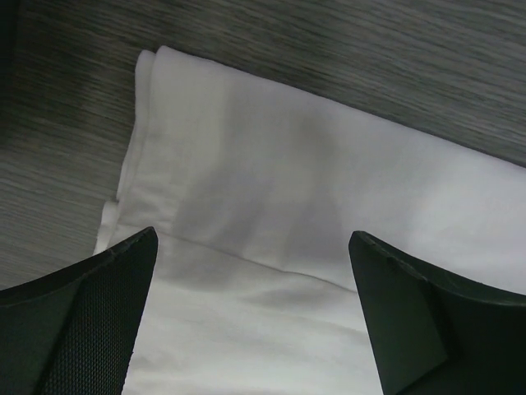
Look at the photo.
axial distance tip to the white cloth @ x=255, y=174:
0.036 meters
